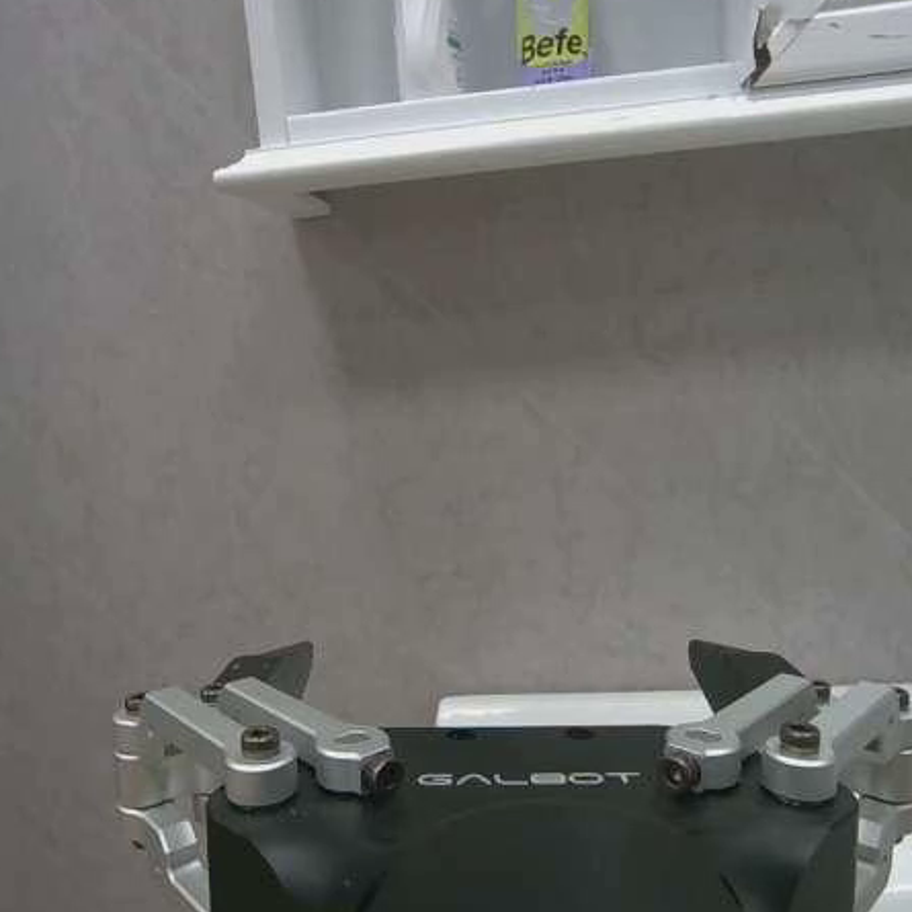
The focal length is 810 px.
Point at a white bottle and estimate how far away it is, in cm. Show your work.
Pixel: (427, 35)
Endpoints: (396, 35), (458, 30)
Size in the image = √((458 − 396)² + (35 − 30)²) = 62 px
True size ≈ 3.6 cm
Distance = focal length × true size / size in the image = 810 × 3.6 / 62 = 47.0 cm
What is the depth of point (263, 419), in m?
0.60
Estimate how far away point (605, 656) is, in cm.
60.1
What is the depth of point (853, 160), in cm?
51.6
